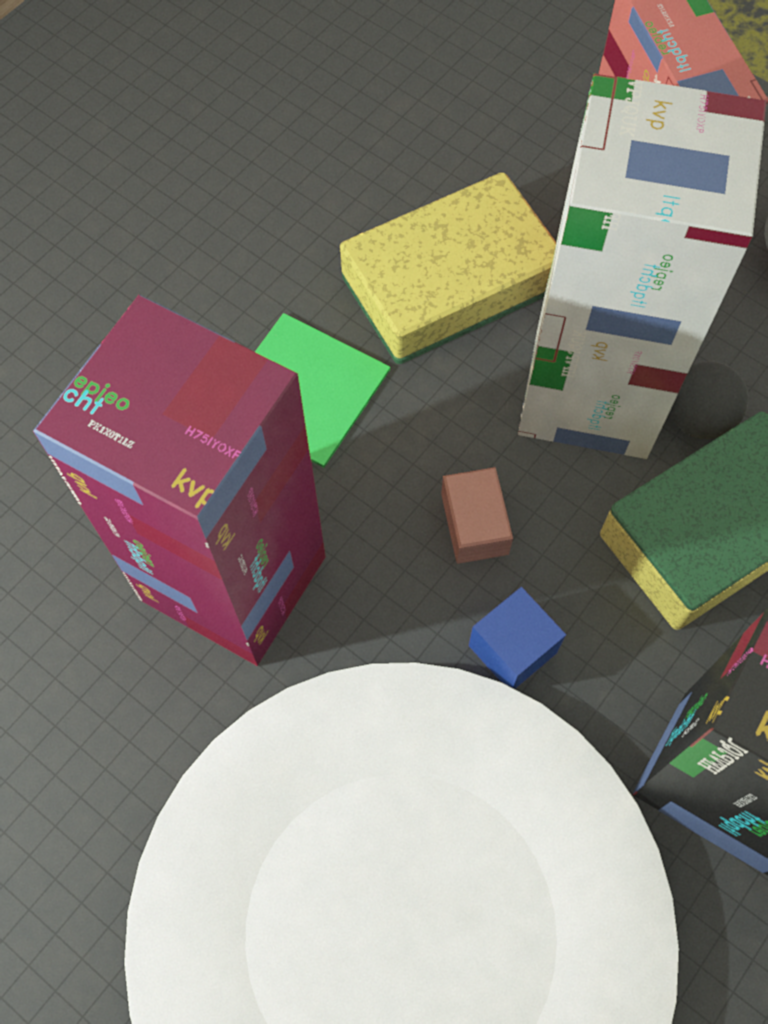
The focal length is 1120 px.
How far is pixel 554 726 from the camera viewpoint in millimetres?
554

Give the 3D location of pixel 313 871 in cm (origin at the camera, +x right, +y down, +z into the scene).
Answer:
(-3.4, 17.3, 53.8)

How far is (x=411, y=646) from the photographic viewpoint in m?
0.586

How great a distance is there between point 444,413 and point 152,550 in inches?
8.72

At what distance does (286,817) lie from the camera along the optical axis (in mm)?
547

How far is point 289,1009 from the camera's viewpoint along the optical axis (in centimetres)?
51.3

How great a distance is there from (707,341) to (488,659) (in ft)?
0.789

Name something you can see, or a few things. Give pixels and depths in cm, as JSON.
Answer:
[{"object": "sponge", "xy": [449, 267], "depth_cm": 64.1}, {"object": "box", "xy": [640, 259], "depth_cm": 47.2}]

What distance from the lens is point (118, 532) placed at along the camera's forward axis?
0.486 metres

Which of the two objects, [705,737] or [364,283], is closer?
[705,737]

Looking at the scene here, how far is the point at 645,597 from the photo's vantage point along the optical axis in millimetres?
596

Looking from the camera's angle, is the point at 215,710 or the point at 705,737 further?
the point at 215,710

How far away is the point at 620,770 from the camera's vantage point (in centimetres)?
56.0

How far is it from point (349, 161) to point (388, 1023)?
50.2 cm

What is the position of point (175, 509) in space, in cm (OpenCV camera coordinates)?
(-7.6, -0.1, 40.7)

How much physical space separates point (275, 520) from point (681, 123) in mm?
240

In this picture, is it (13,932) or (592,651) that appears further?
(592,651)

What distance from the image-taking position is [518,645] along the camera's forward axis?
552mm
